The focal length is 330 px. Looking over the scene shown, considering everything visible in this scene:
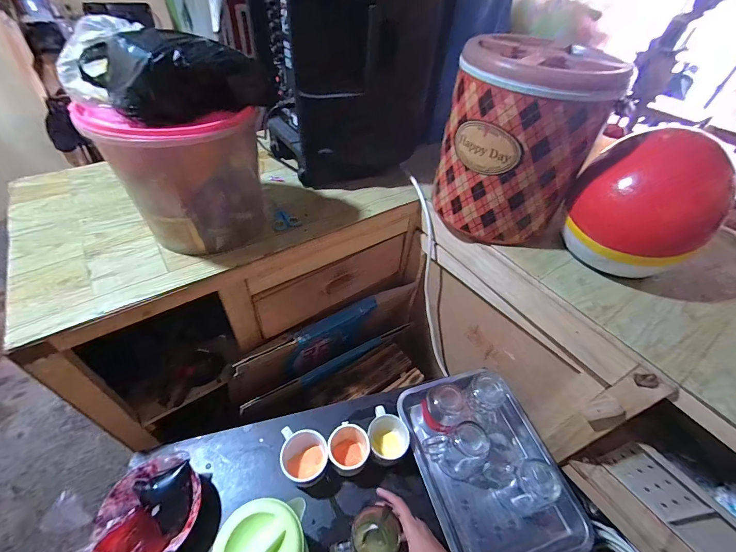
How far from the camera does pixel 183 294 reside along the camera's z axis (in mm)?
580

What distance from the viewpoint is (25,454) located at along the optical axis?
1.296 metres

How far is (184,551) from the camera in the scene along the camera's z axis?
54.7 centimetres

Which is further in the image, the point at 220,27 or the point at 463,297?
the point at 220,27

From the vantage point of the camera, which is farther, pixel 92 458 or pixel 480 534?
pixel 92 458

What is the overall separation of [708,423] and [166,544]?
2.831ft

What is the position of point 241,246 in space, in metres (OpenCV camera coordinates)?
(-0.248, -0.057, 0.642)

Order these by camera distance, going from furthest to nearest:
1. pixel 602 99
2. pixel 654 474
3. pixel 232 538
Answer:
pixel 654 474
pixel 602 99
pixel 232 538

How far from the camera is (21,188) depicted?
29.05 inches

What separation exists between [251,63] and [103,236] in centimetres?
43.9

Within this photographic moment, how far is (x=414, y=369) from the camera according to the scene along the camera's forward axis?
94.5 cm

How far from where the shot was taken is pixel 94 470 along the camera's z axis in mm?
1314

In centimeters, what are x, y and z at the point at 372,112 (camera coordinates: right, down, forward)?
(1.0, -36.7, 73.4)

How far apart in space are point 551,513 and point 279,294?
68.8 cm

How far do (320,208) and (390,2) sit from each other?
15.98 inches

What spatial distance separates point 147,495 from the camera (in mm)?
548

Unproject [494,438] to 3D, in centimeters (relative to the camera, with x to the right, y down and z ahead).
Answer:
(27.3, 35.1, 70.7)

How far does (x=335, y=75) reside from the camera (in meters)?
0.670

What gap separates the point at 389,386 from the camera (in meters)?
0.934

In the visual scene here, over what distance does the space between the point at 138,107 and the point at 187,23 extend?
103.7 cm

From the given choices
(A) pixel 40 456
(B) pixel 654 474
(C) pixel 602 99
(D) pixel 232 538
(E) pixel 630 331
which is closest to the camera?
(D) pixel 232 538

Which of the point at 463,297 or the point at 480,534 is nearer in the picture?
the point at 480,534

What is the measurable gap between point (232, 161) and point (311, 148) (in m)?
0.225
